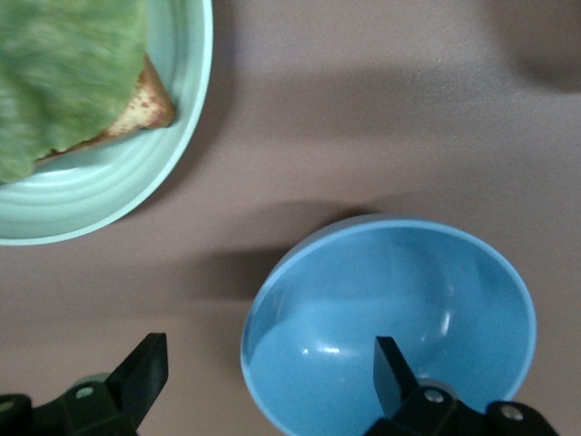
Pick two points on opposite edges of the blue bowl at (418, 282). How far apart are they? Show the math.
True span ≈ 12.7 cm
Edge pixels: (242, 347), (527, 294)
Span in pixels = √((527 − 242)² + (347 − 294)²) = 290 px
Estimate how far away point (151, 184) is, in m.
0.162
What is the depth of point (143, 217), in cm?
19.5
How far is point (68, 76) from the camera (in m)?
0.140
